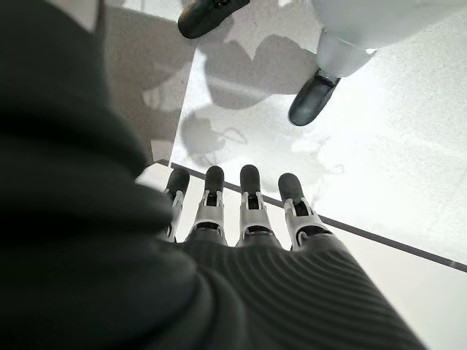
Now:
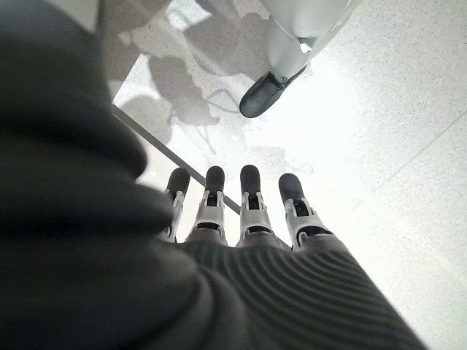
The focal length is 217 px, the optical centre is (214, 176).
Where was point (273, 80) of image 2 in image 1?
[323, 80]
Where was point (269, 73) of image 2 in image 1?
[316, 75]
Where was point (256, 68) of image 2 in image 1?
[296, 76]
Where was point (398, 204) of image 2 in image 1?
out of view
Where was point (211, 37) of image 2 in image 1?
[241, 67]
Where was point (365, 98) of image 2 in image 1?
[426, 57]
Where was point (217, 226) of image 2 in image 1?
on the gripper
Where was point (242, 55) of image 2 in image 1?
[277, 70]
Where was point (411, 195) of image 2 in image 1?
out of view
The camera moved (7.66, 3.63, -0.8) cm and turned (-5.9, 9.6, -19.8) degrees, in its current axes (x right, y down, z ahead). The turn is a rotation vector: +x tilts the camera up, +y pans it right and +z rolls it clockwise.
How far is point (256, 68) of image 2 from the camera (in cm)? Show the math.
In image 1: (296, 76)
Lens distortion: small
Corrected for the turn = (296, 76) rotated by (5.9, -9.6, 19.8) degrees = (292, 83)
Disparity in x = 292 - 256 = 36 px
Pixels from centre = 292 - 214 = 78 px
Depth = (focal length * move right - pixels from centre * move ahead) / disparity = (217 * 7.66 - 78 * (-0.8)) / 36 = (1662.22 - (-62.4)) / 36 = 1724.62 / 36 = 47.9 cm
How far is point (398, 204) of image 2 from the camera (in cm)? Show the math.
In image 1: out of view, so can't triangulate
Depth: about 49.9 cm
